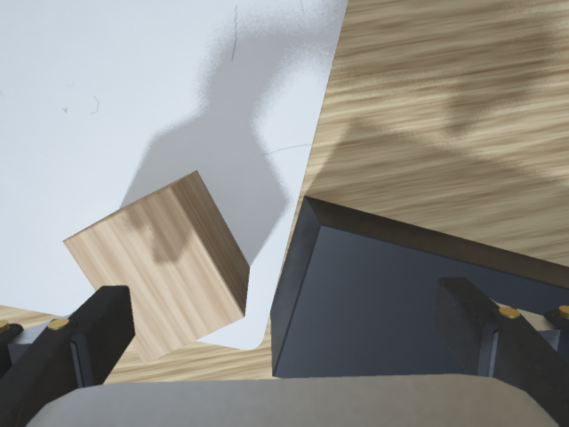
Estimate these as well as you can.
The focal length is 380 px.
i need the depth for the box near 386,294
About 5.9 in from the camera.
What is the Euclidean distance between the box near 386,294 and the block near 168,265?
Approximately 3.4 in.
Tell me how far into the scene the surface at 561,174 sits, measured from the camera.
About 8.0 in from the camera.
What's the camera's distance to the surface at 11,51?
Around 6.9 in.
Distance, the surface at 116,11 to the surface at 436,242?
About 7.1 in apart.
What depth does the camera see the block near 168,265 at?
5.6 in or so.
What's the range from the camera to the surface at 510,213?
Approximately 8.2 in.
